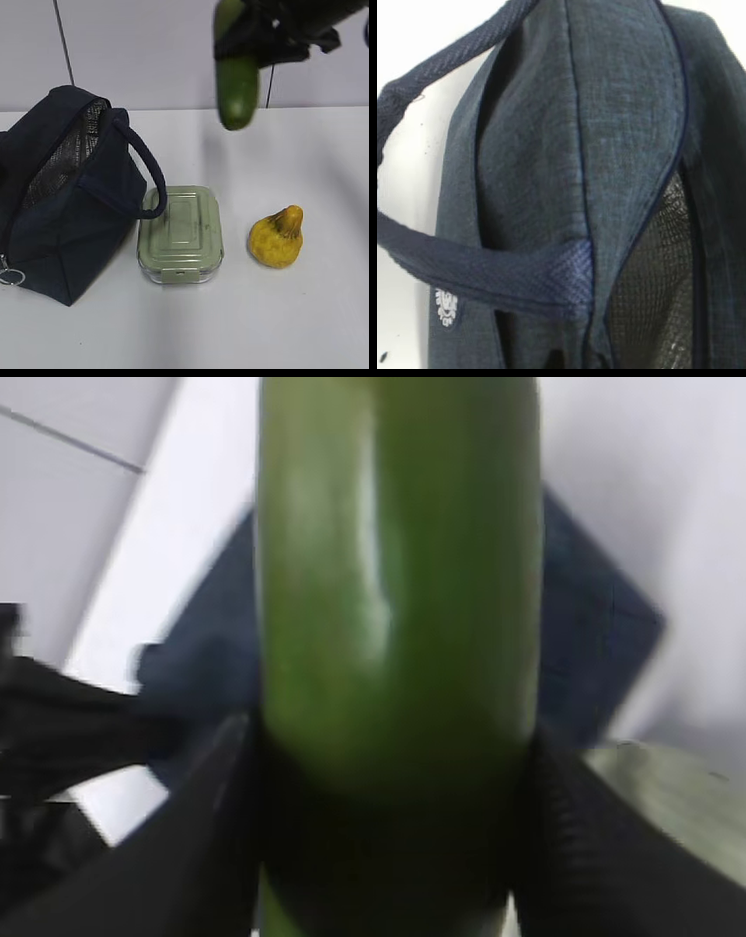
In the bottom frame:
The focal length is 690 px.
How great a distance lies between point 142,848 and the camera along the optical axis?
8.0 cm

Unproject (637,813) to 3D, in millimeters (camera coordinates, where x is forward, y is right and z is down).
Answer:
(85, 32, 19)

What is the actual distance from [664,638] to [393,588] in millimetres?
315

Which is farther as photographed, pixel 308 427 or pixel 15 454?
pixel 15 454

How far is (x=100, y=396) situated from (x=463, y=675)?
71.0 cm

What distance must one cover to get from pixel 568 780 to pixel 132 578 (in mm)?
673

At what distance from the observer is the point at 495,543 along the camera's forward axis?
85mm

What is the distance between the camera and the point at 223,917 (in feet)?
0.253

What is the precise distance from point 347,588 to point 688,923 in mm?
50

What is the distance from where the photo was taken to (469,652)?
0.086 metres

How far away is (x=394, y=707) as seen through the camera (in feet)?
0.284

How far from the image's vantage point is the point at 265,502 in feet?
0.302

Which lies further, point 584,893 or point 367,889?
point 367,889

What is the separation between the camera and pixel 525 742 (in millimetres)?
99

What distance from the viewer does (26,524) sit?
705 millimetres

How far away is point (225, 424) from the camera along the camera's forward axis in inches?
25.42

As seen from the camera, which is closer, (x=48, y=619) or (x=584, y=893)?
(x=584, y=893)

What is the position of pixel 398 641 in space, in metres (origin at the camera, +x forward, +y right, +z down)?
(0.084, 0.003, -0.002)

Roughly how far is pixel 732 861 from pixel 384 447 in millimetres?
259

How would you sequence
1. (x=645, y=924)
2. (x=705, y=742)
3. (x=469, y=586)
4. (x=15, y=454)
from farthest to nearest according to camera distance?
(x=15, y=454), (x=705, y=742), (x=469, y=586), (x=645, y=924)

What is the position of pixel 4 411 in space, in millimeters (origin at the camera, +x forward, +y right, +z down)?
(641, -342, -228)

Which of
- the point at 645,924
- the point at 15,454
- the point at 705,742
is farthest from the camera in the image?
the point at 15,454

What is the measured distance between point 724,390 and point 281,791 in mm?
365
